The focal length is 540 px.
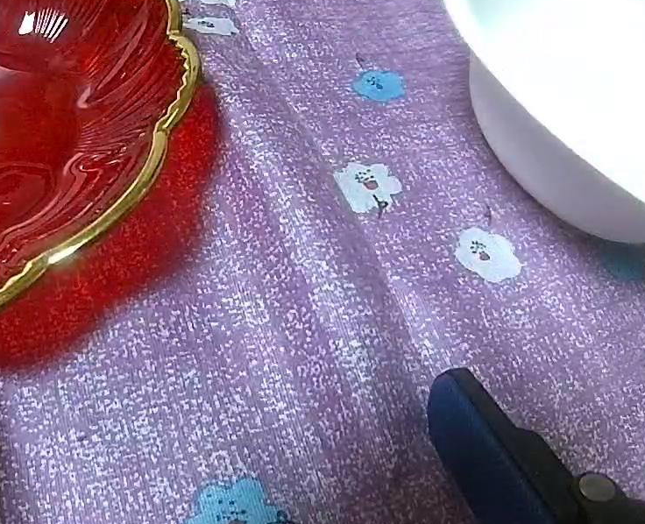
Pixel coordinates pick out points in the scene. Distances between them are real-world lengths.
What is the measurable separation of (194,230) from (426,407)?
7.1 cm

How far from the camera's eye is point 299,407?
0.378 ft

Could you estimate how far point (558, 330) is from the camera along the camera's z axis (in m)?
0.139

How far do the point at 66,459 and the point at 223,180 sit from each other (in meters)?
0.083

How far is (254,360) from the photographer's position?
0.390 feet

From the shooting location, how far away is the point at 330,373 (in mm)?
121

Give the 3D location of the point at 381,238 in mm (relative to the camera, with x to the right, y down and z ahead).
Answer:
(16, -6, 144)

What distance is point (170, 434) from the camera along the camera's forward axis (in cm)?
10.6

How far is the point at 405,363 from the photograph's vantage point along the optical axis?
0.413 ft

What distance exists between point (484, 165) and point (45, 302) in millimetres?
134

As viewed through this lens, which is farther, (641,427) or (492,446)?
(641,427)

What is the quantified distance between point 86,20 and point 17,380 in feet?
0.386

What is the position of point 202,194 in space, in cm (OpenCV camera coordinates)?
(-3.2, -1.8, 14.0)

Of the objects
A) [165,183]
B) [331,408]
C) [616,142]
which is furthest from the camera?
[616,142]

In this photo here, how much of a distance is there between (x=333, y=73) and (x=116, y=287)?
4.12 inches

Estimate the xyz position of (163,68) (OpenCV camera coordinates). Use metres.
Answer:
(-0.041, -0.052, 0.134)

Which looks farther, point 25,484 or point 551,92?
point 551,92

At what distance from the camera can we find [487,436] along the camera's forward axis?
92 millimetres

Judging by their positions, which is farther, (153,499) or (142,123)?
(142,123)

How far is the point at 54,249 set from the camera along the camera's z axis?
0.314 feet

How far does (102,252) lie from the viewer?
125mm

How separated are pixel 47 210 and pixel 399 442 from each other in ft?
0.328

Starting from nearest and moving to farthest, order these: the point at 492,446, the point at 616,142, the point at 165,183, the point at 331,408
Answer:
the point at 492,446, the point at 331,408, the point at 165,183, the point at 616,142
